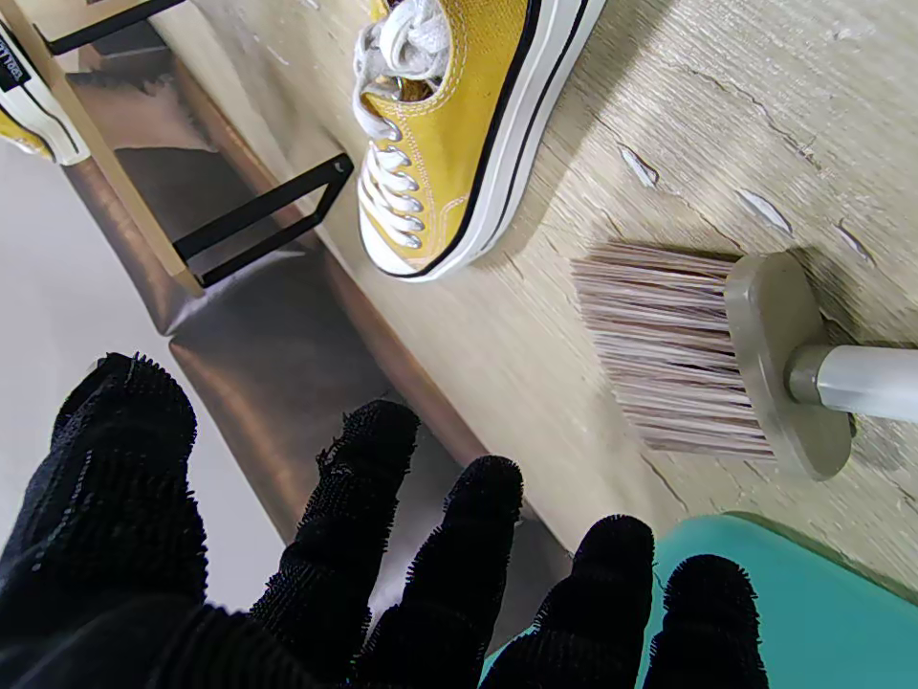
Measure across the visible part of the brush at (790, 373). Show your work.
Real size ≈ 5.4 cm
Edges: (774, 460), (808, 284)
Size in the image = √((808 - 774)² + (460 - 284)²) = 179 px
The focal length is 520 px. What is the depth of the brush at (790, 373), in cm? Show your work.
Distance = focal length × real size / size in the image = 520 × 5.4 / 179 = 15.7 cm
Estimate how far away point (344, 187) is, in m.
0.452
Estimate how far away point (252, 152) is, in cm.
69.4
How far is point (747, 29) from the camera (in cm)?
12.7
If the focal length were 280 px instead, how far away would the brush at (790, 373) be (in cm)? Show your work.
Distance = focal length × real size / size in the image = 280 × 5.4 / 179 = 8.4 cm
